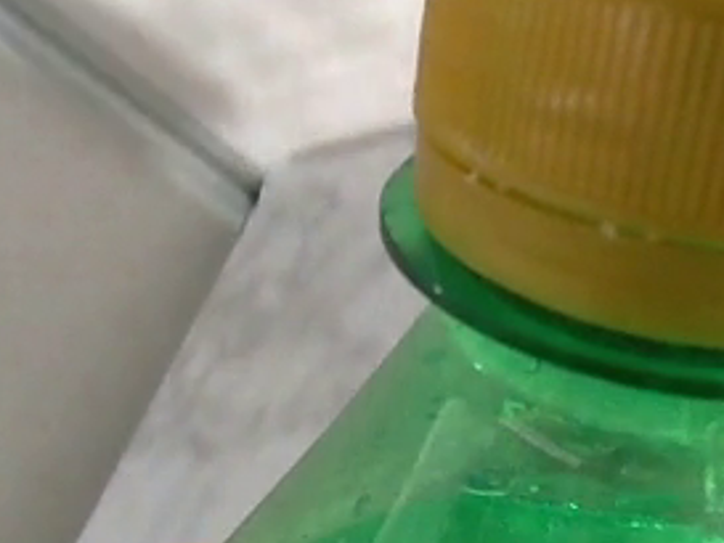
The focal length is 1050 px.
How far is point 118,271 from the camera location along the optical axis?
2.881 ft

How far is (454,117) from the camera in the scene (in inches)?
2.94

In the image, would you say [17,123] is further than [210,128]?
No

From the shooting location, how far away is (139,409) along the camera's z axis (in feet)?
2.875

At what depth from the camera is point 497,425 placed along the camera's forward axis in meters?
0.074

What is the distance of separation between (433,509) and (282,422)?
0.586m

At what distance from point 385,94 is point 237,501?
0.287 m

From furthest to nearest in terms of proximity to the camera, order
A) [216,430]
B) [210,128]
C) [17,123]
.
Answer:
[210,128], [17,123], [216,430]

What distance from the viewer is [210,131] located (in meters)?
0.892

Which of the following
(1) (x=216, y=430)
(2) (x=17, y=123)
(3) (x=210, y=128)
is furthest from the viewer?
(3) (x=210, y=128)

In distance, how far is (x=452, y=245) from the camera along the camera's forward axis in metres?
0.077

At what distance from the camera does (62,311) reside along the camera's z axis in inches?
33.32

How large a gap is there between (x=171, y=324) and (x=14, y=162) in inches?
6.99

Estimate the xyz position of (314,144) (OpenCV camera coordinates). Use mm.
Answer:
(-36, -101, 840)

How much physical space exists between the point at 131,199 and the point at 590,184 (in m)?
0.849

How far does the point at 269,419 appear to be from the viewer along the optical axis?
667mm

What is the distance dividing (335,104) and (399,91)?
2.63 inches

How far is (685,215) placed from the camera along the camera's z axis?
65mm

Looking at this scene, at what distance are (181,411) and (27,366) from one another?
14.5cm

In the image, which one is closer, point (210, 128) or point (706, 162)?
point (706, 162)

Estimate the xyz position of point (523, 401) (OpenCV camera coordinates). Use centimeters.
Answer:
(1.2, 0.9, 7.4)

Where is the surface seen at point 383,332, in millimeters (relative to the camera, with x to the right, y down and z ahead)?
(14, 36, 627)

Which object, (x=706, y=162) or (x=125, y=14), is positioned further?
(x=125, y=14)
